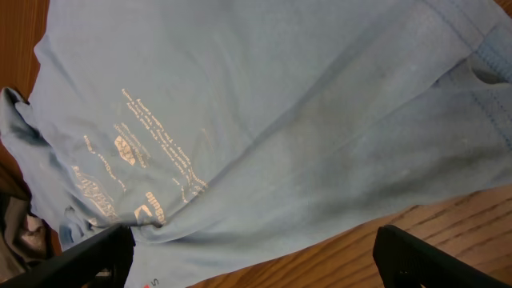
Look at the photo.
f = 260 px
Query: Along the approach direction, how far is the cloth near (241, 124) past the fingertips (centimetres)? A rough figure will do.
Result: ~14cm
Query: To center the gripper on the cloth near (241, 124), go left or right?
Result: left
